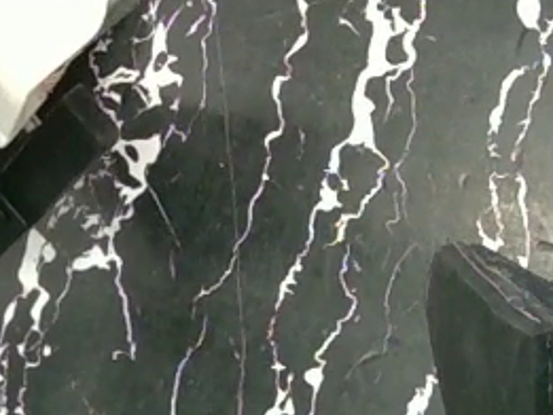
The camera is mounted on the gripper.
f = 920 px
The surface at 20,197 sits 42.0 centimeters from the camera.
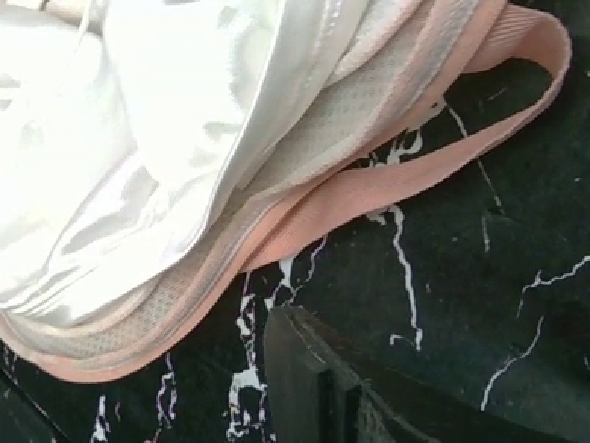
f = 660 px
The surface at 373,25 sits 17.9 centimeters from the camera.
